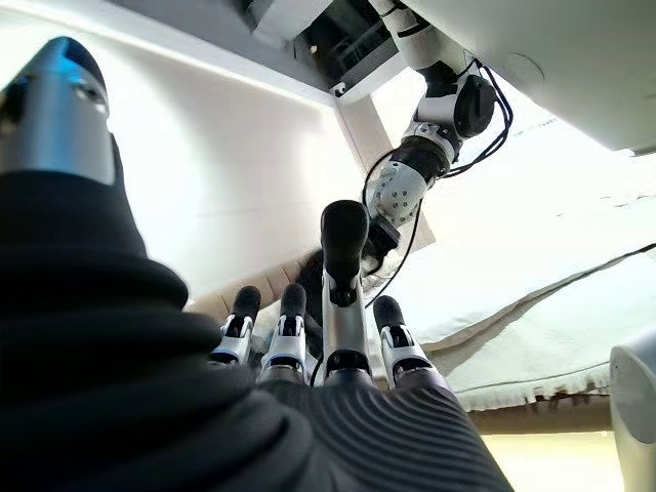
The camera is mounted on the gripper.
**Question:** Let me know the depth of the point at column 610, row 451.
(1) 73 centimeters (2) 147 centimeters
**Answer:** 1

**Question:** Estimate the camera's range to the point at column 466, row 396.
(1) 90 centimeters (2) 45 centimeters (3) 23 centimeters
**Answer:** 1

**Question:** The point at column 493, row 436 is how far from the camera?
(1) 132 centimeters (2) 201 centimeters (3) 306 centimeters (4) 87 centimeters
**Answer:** 4

